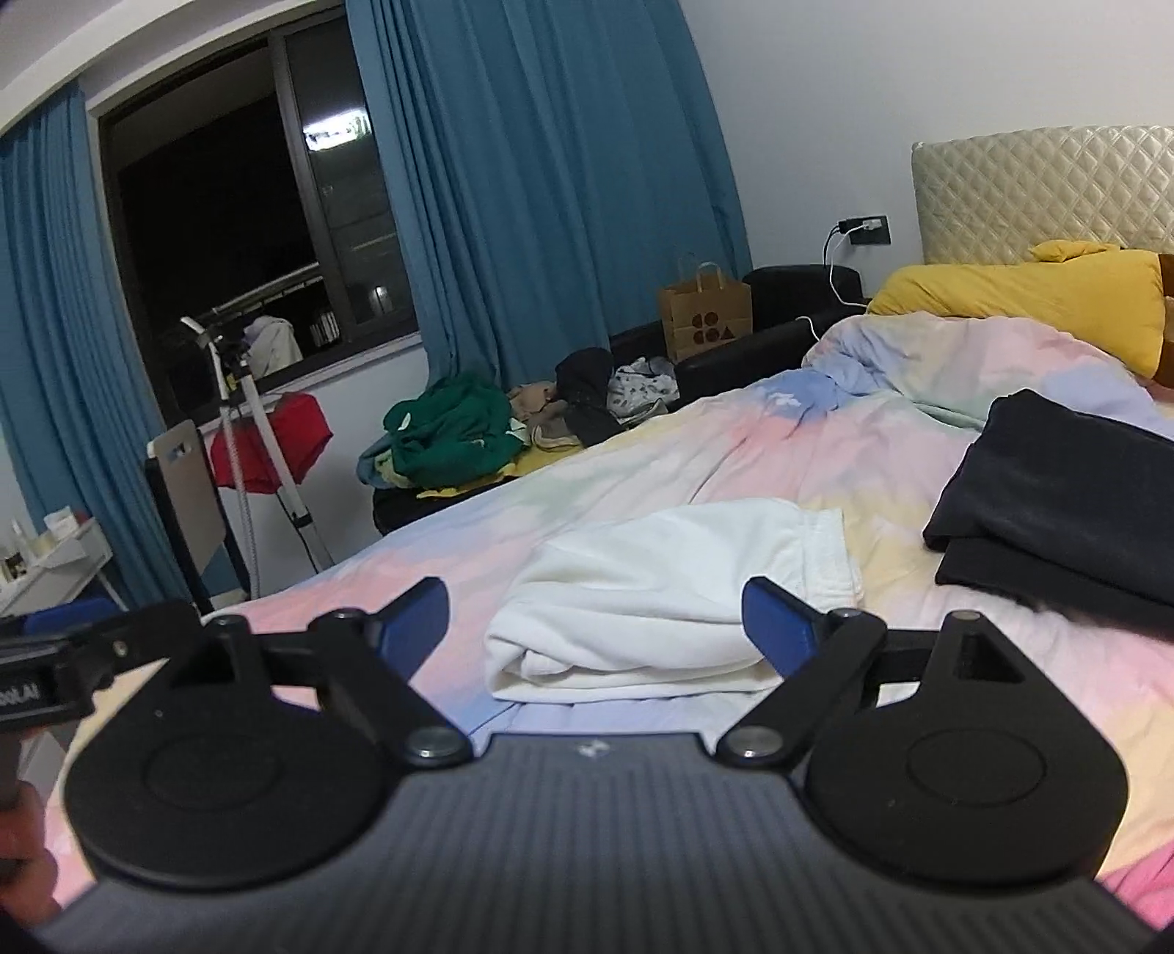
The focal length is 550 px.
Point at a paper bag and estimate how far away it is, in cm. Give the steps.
Pixel: (704, 309)
Edge pixels: (661, 325), (750, 289)
Size in pixels = √((750 − 661)² + (325 − 289)²) = 96 px
Physical size ≈ 33.4 cm
Depth = focal length × physical size ÷ size in pixels = 550 × 33.4 ÷ 96 = 191.4 cm
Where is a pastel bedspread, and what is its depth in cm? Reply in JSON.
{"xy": [844, 455], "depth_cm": 70.1}
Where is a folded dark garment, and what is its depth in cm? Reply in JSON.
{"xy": [1064, 497], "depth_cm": 38.0}
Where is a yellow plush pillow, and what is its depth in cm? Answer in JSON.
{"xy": [1026, 301], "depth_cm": 73.6}
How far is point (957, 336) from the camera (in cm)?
74.9
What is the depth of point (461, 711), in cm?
46.3
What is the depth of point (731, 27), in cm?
146.9
